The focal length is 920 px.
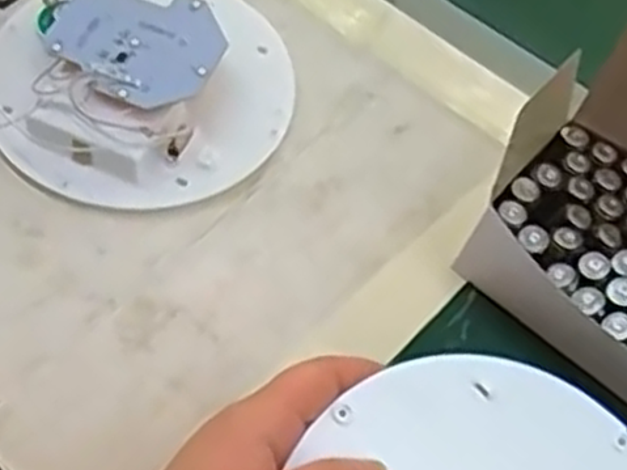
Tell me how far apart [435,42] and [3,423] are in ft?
0.975

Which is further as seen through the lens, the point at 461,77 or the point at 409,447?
the point at 461,77

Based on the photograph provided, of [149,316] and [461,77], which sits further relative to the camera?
[461,77]

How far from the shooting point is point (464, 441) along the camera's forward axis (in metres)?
0.331

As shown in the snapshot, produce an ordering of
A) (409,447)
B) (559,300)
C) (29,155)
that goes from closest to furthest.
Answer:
(409,447), (559,300), (29,155)

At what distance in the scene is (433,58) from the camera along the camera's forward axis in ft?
1.629

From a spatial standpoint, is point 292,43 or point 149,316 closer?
point 149,316

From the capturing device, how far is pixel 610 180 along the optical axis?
1.304 ft

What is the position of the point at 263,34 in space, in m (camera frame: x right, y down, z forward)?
(-0.026, -0.101, 0.469)

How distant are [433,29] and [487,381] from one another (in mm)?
236

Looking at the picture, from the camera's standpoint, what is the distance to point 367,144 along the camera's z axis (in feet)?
1.491

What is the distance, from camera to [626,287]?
1.225 ft

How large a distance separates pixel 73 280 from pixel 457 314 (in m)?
0.168

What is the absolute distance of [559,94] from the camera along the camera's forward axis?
0.377 meters

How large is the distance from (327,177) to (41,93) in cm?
14.0

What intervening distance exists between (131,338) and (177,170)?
8.4 centimetres

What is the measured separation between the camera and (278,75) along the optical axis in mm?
461

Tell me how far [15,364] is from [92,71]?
13.7 centimetres

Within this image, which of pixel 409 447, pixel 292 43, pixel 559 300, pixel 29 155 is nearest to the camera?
pixel 409 447

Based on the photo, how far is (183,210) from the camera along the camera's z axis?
42.1cm

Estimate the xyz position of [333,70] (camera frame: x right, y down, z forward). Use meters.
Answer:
(0.009, -0.083, 0.475)

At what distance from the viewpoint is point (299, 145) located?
0.448m

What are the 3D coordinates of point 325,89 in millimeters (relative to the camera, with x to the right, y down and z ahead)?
(5, -72, 467)
